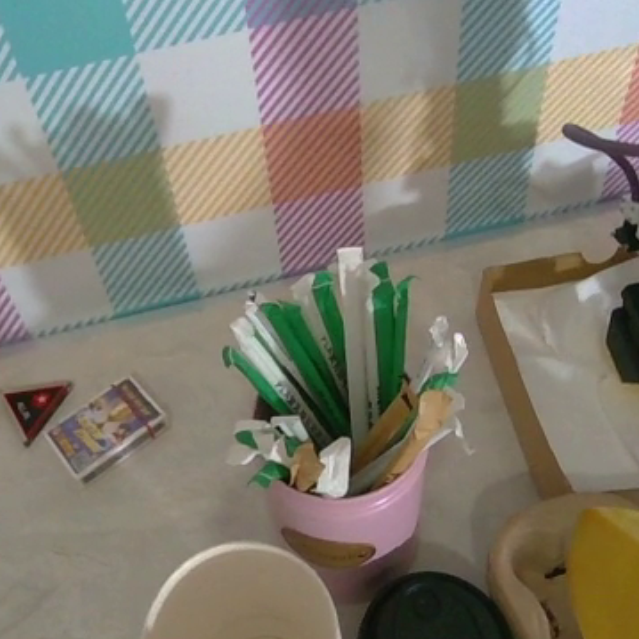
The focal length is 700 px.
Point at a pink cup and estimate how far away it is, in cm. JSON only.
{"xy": [356, 540], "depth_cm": 40.3}
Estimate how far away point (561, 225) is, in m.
0.730
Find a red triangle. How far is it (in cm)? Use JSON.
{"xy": [32, 404], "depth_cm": 62.0}
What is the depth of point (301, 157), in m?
0.628
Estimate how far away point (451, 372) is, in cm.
36.8
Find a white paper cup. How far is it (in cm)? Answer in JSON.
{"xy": [242, 627], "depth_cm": 38.8}
